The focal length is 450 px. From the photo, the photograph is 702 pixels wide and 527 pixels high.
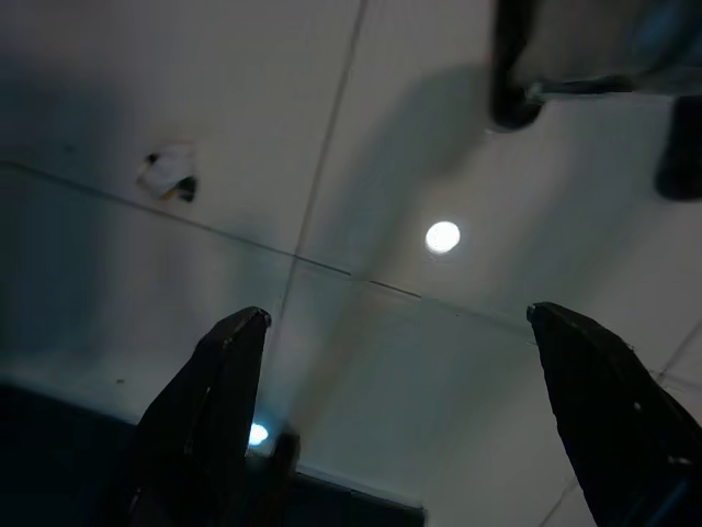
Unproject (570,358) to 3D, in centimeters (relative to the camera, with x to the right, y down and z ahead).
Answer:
(4.5, 2.0, 9.2)

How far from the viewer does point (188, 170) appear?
61.9cm

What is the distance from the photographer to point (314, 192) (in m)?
0.608

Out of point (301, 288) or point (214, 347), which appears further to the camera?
point (301, 288)

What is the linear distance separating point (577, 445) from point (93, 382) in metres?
0.962

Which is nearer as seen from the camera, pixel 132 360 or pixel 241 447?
pixel 241 447

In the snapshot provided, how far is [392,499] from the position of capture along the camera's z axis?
0.860 metres

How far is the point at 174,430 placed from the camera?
0.068m

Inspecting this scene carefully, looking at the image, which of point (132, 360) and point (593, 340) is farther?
point (132, 360)

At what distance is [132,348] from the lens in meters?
0.819

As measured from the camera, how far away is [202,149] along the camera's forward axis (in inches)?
23.72

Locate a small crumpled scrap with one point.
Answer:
(167, 174)

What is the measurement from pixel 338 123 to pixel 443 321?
0.326 meters

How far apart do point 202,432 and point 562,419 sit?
0.073 metres

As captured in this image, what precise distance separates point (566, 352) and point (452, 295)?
0.569 metres

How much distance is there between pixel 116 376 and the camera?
84.5 centimetres

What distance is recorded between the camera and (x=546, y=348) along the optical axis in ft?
0.340

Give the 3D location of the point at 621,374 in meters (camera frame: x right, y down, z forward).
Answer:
(0.046, 0.020, 0.077)
